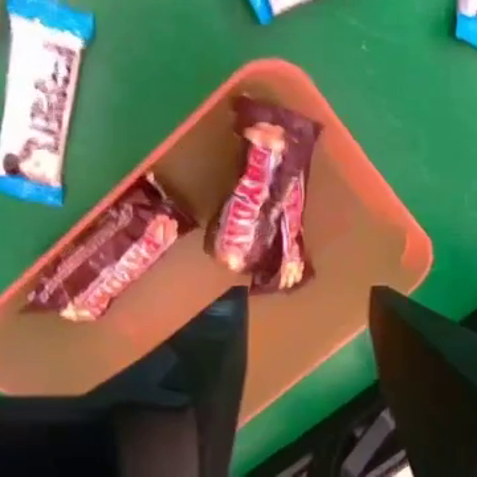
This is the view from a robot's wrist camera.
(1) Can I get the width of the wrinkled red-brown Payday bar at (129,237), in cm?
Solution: 3.2
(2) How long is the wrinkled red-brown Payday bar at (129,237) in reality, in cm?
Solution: 7.8
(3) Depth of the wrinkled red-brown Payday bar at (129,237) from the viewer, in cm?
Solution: 21.0
